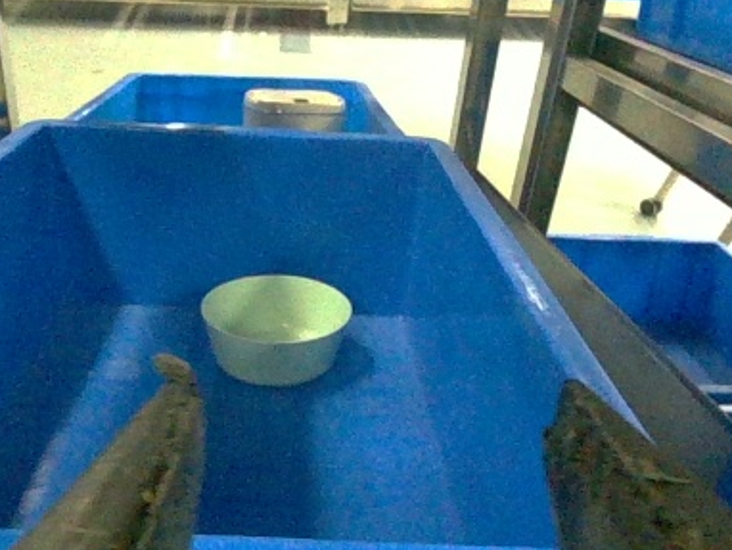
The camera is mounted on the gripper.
Comparing the bowl located at (274, 326) with the surface at (278, 472), the nearer to the camera is the surface at (278, 472).
Measured from the camera, the surface at (66, 451) is 499 millimetres away.
The distance of the bowl located at (274, 326) from the surface at (20, 462) is about 237 millimetres.
Between the surface at (20, 462) and the surface at (717, 123), the one closer to the camera is the surface at (20, 462).
Of the surface at (692, 543) and the surface at (119, 359), the camera is farther from the surface at (119, 359).
